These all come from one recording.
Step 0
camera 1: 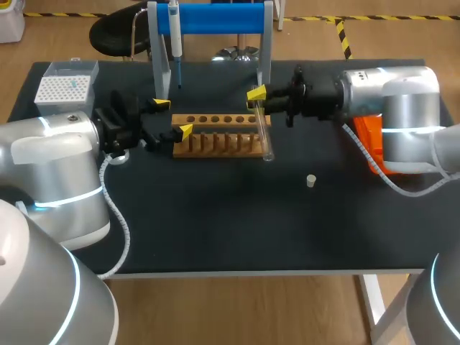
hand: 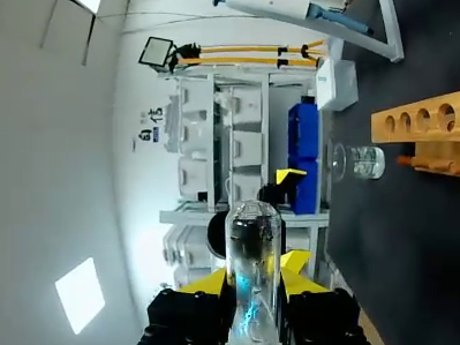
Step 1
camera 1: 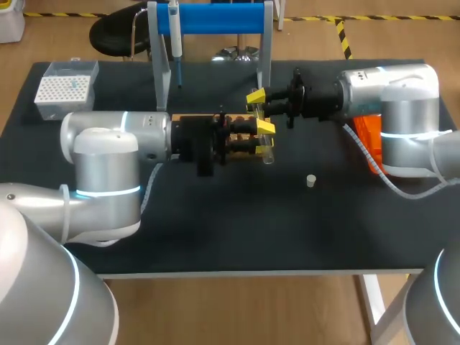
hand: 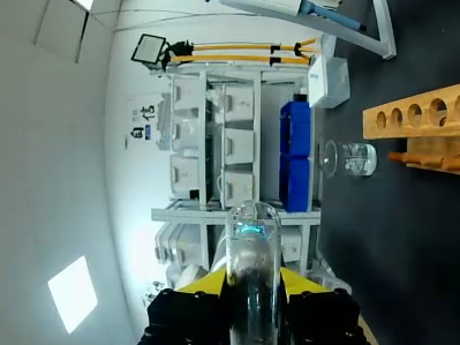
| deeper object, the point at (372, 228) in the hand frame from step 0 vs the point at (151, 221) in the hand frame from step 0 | point at (151, 221) in the hand frame from step 0 |
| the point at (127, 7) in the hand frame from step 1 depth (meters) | 2.3 |
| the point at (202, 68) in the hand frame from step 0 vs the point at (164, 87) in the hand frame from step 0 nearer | point at (202, 68) in the hand frame from step 0 |
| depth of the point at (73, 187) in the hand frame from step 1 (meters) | 2.0 |
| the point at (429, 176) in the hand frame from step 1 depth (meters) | 0.2 |
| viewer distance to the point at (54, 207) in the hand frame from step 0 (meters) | 1.7 |
